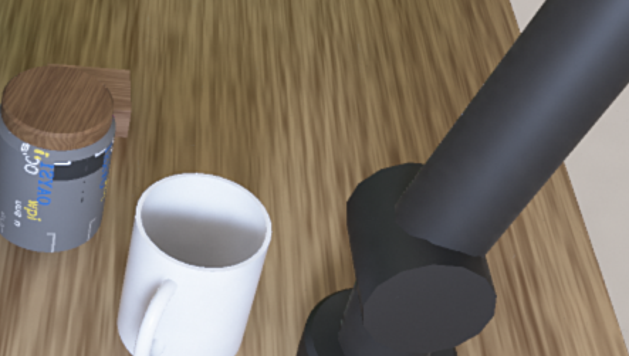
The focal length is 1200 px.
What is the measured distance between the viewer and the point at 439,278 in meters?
0.69

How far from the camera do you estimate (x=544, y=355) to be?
87.2 centimetres

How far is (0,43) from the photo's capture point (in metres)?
0.99

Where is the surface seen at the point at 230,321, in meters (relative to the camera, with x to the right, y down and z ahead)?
(-0.053, 0.090, 0.763)

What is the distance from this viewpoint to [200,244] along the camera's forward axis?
820 mm

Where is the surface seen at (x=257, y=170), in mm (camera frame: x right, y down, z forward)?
(-45, -6, 947)

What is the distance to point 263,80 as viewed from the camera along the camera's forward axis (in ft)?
3.39

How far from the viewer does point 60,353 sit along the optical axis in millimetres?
775

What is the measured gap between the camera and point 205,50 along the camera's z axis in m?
1.05

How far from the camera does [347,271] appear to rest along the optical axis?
88.8 centimetres

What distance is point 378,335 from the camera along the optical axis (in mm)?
725
